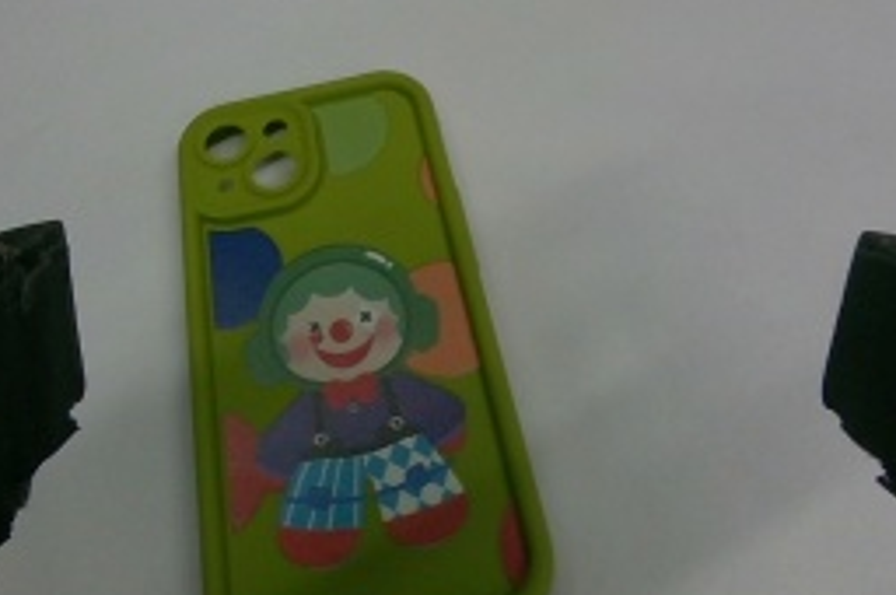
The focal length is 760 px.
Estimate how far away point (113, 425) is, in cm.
19.4
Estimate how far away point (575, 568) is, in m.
0.17
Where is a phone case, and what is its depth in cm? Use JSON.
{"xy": [372, 523], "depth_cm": 16.7}
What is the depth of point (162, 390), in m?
0.20
